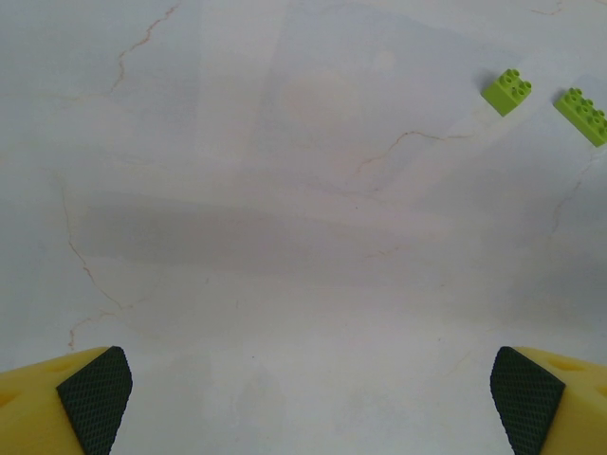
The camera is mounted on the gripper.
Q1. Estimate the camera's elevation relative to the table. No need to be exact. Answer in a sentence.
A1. The lens's height over the table is 22cm.

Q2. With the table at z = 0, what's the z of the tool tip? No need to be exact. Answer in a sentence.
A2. To bring its tips level with the table, the hand must descend 13cm.

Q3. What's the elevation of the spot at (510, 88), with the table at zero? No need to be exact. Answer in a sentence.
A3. The spot at (510, 88) is 2cm above the table.

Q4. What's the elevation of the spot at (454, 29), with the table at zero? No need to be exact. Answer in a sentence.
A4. The spot at (454, 29) is 0cm above the table.

